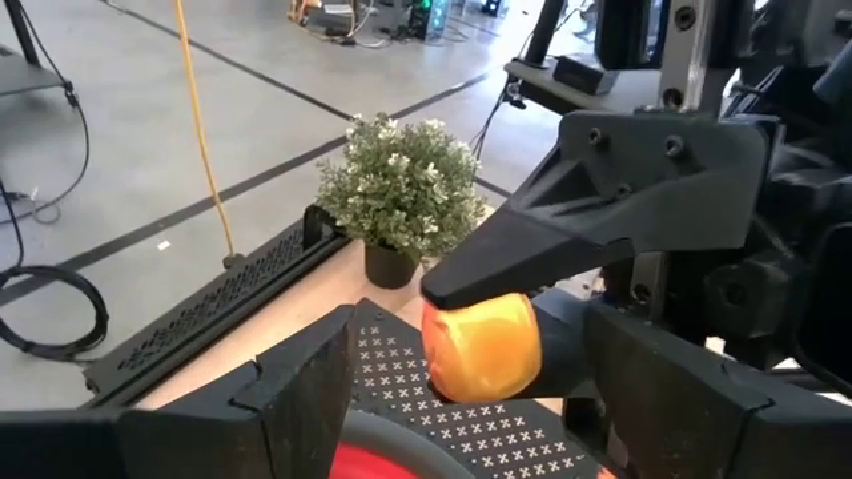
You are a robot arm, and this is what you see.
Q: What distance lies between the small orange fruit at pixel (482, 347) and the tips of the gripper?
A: 17 mm
